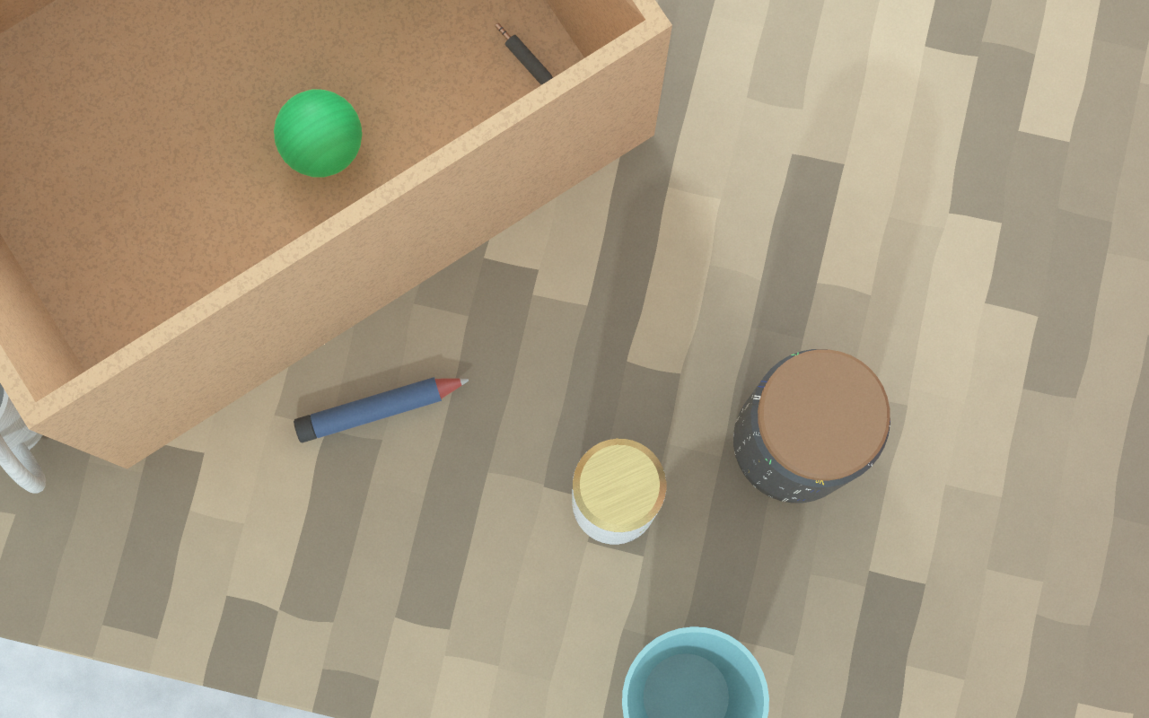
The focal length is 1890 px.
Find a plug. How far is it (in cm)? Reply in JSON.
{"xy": [525, 56], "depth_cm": 122.5}
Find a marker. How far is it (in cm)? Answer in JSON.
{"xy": [374, 407], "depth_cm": 118.7}
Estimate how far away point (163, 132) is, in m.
1.227
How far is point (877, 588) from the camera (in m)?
1.186
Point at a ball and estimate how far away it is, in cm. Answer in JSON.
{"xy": [318, 133], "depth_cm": 117.1}
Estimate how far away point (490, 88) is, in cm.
123.2
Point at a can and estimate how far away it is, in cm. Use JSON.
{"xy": [618, 490], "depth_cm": 106.1}
